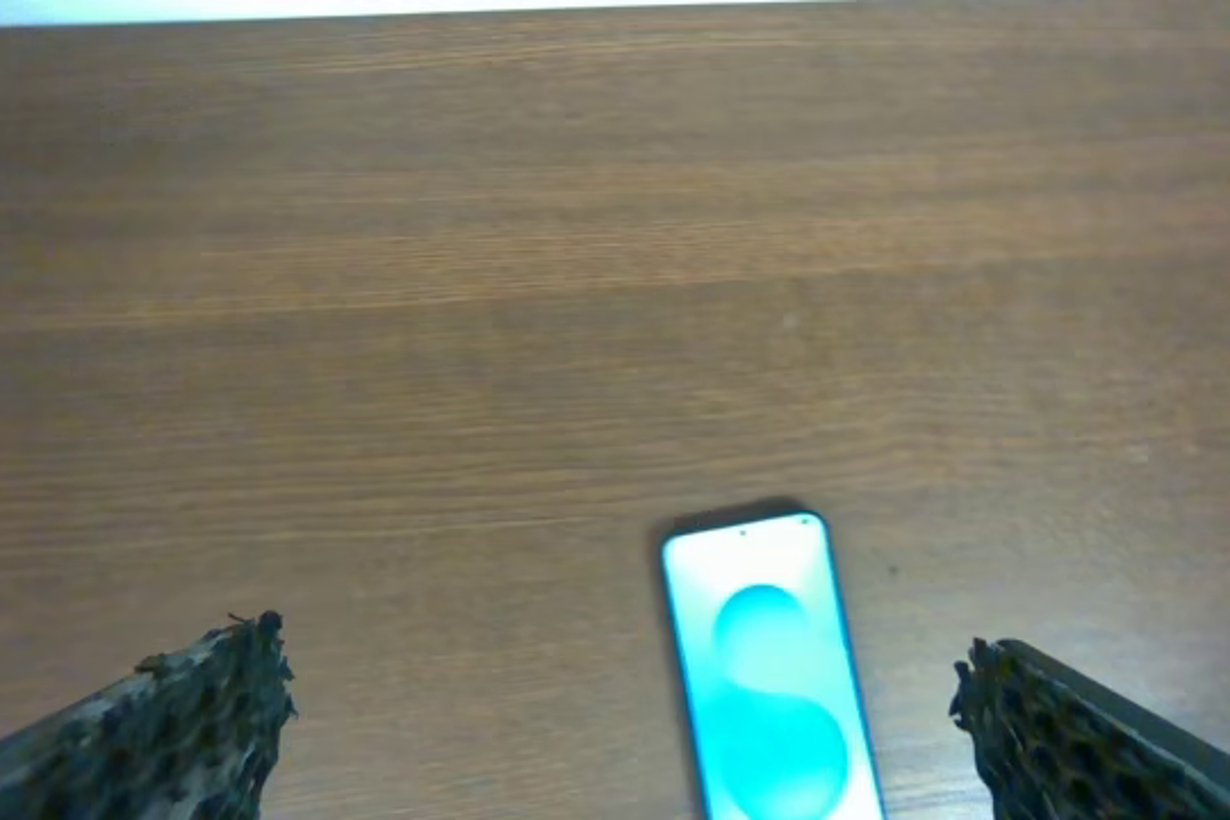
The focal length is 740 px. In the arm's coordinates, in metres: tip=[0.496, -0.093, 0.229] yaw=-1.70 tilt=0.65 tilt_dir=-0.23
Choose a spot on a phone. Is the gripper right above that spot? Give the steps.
Phone: at (777, 716)
Going straight down, the gripper lands at: (594, 589)
Offset right in the image ≈ 0.079 m
Offset up in the image ≈ -0.052 m
Image right, in the arm's axes = (cos(yaw), sin(yaw)) = (cos(-1.70), sin(-1.70)) = (-0.129, -0.992)
Image up, in the arm's axes = (-sin(yaw), cos(yaw)) = (0.992, -0.129)
Move = offset right × image right + offset up × image up = 0.079 × (-0.129, -0.992) + (-0.052) × (0.992, -0.129) = (-0.062, -0.072) m
New position = tip + move = (0.496, -0.093) + (-0.062, -0.072) = (0.434, -0.165) m
Distance to move = √((-0.062)² + (-0.072)²) = 0.095 m
Lined up (within 0.02 m)? 0.095 ≥ 0.02, so no
